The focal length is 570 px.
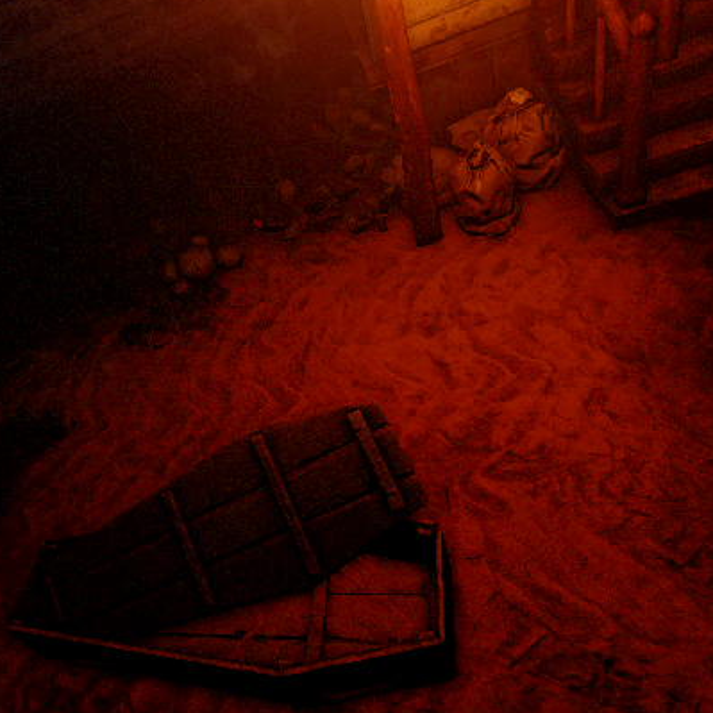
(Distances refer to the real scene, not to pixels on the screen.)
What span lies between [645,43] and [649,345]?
1.58 meters

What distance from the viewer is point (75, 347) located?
4.74 m

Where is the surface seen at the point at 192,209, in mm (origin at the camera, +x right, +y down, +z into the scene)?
(-1828, -1589, 6219)

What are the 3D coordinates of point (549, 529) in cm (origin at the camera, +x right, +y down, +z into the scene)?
(82, 77, 259)

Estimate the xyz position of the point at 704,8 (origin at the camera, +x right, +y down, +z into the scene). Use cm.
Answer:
(216, -219, 421)

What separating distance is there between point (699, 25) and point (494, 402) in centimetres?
300

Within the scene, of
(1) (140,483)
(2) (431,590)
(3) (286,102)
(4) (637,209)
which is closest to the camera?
(2) (431,590)

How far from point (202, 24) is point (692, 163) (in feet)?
21.4

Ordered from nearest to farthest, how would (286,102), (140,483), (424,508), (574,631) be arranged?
(574,631) < (424,508) < (140,483) < (286,102)

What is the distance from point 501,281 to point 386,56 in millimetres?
1547

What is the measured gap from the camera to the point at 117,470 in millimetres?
3425

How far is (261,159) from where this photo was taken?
6493 millimetres

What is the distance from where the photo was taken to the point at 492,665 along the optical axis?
2184mm

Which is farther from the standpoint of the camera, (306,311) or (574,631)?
(306,311)

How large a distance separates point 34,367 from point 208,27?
18.4ft

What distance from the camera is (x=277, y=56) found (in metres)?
8.36

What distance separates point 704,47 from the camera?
4178 mm

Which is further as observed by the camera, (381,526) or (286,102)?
(286,102)

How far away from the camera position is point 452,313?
3.82 m

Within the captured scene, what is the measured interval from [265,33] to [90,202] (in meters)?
3.79

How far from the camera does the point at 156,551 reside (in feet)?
8.26

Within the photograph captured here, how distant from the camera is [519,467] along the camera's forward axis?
2.84 meters

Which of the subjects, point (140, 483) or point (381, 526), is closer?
point (381, 526)
